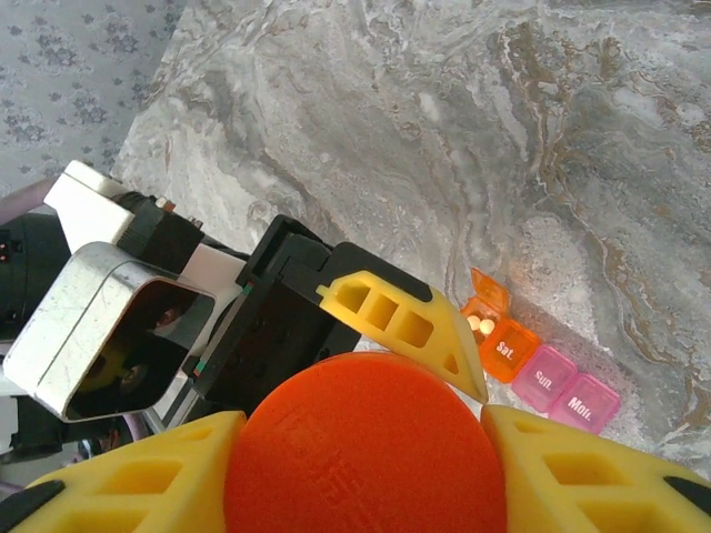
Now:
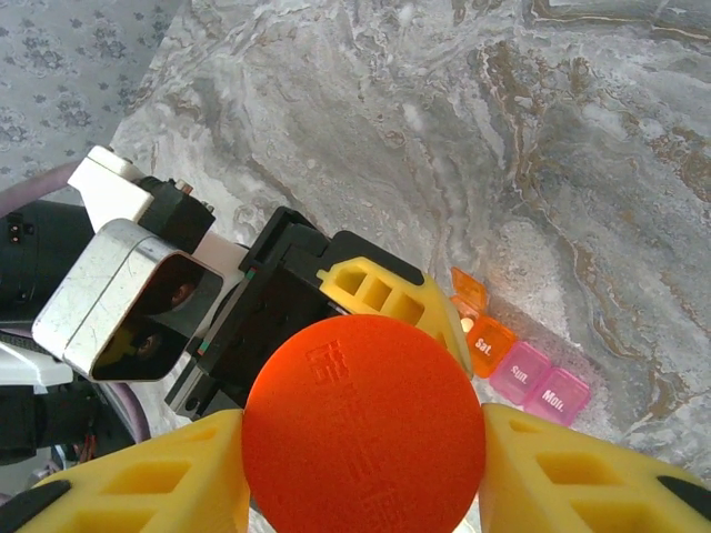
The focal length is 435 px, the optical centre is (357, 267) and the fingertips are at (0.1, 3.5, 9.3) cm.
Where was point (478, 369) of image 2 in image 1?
[499, 374]
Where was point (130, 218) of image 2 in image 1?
[108, 240]
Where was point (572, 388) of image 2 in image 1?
[600, 395]
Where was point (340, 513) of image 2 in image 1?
out of view
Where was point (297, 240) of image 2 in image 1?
[295, 252]
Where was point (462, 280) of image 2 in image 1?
[482, 281]
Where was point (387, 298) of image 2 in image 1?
[392, 315]
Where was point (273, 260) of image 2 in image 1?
[271, 274]
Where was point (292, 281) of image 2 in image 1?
[292, 296]
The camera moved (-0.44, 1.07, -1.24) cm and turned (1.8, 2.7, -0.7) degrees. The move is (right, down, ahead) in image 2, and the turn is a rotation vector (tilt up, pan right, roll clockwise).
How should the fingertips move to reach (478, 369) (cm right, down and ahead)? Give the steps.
In image 1: (499, 374)
Lens distortion: small
Corrected for the turn = (499, 374) rotated by (-1.8, -2.7, 0.7) degrees = (476, 389)
Shift in y = 389 − 369 = 20 px
Pixels from centre = 389 − 267 = 122 px
Depth = (focal length × move down − pixels from centre × move ahead) / shift = (435 × 1.07 − 122 × (-1.24)) / 20 = (465.45 − (-151.28)) / 20 = 616.73 / 20 = 30.8 cm
Right of the camera = (x − centre x) × depth / focal length = (478 − 357) × 30.8 / 435 = 8.6 cm
Down from the camera = (y − centre y) × depth / focal length = (369 − 267) × 30.8 / 435 = 7.2 cm
From the fingertips = (right, down, depth) − fingertips = (8.6, 7.2, 30.8) − (0.1, 3.5, 9.3) = (8.5, 3.7, 21.5) cm
Between the fingers? no
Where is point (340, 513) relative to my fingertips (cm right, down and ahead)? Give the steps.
In image 1: out of view, so can't triangulate
Depth ≈ 8.3 cm
Right of the camera = (x − centre x) × depth / focal length = (340 − 357) × 8.3 / 435 = -0.3 cm
Down from the camera = (y − centre y) × depth / focal length = (513 − 267) × 8.3 / 435 = 4.7 cm
From the fingertips = (right, down, depth) − fingertips = (-0.3, 4.7, 8.3) − (0.1, 3.5, 9.3) = (-0.4, 1.2, -1.0) cm
Between the fingers? yes
